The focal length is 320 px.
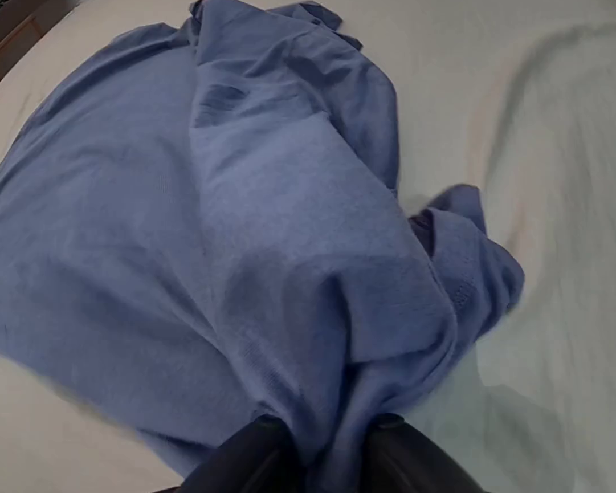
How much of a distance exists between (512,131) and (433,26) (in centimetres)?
15.6

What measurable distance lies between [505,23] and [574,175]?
0.708 feet

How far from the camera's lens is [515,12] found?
259mm

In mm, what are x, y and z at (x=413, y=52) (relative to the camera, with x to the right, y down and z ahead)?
(85, -165, 232)

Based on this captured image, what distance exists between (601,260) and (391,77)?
0.190m

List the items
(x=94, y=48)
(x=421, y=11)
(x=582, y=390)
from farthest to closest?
1. (x=94, y=48)
2. (x=421, y=11)
3. (x=582, y=390)

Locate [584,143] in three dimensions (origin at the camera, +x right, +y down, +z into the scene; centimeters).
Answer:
(19.2, -7.7, 16.5)

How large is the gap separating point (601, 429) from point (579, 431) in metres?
0.014

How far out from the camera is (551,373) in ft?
0.382

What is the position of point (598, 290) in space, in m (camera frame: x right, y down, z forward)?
(0.153, 0.021, 0.123)

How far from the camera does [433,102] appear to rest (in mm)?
199

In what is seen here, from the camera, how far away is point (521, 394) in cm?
11.9

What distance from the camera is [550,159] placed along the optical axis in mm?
164

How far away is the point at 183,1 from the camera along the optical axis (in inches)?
16.51

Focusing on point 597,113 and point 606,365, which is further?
point 597,113

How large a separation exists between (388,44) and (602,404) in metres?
0.302

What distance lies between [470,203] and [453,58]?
15.1cm

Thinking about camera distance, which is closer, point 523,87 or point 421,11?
point 523,87

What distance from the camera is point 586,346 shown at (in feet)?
0.374

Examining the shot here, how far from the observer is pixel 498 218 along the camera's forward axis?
154 mm

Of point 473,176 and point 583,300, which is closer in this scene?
point 583,300

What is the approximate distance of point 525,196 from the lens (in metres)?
0.156

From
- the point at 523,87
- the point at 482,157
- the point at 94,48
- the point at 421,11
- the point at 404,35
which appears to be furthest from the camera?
the point at 94,48
